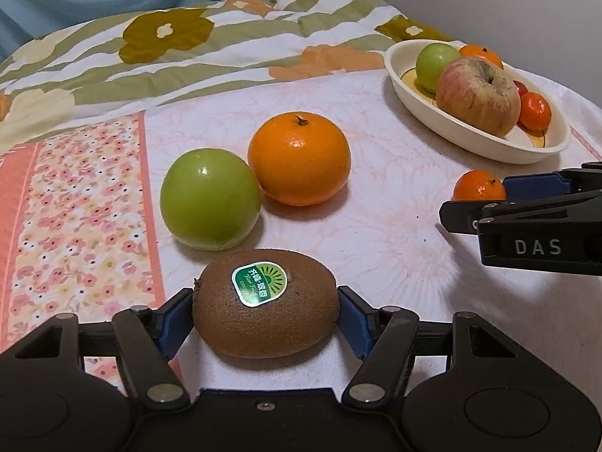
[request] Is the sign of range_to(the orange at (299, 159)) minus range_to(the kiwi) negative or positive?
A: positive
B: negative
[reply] A
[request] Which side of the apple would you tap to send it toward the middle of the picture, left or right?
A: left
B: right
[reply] A
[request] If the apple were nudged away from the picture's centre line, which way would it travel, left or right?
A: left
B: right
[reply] A
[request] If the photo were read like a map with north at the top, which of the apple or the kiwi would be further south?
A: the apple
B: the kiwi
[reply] B
